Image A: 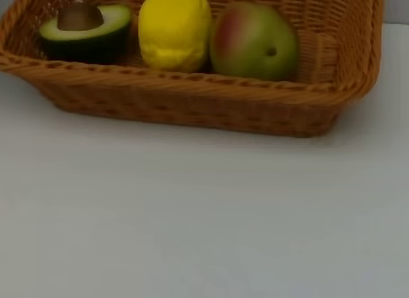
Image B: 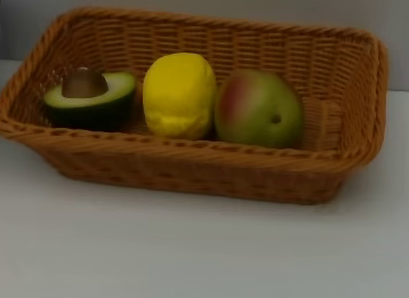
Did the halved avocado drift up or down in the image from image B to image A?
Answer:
up
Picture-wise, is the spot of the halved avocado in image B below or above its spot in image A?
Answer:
below
